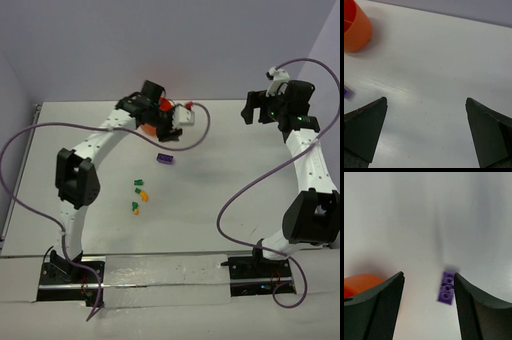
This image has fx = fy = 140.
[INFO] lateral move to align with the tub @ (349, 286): 14.3 cm left
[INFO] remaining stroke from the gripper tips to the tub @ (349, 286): 3.3 cm
